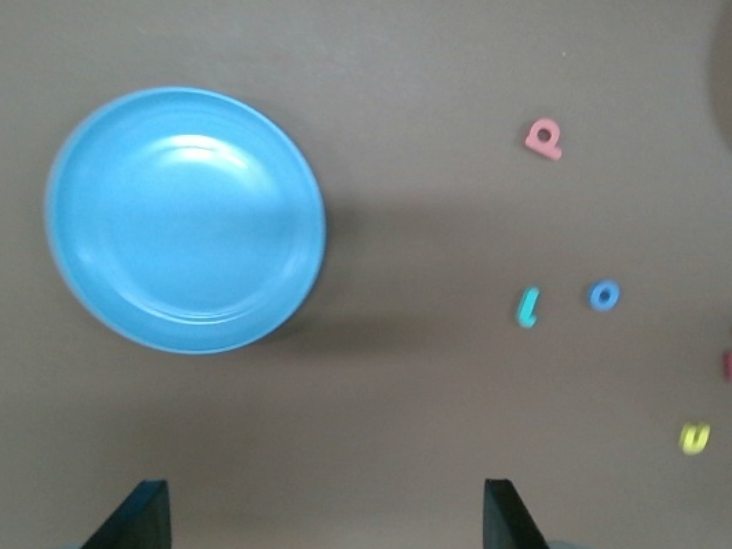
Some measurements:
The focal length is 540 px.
Input: Guess how far the blue plate at (186,219) is from the lens. Roughly is fine.
Output: 41 centimeters
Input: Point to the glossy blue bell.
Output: Not found
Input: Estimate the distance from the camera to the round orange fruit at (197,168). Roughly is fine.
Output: Can't see any round orange fruit
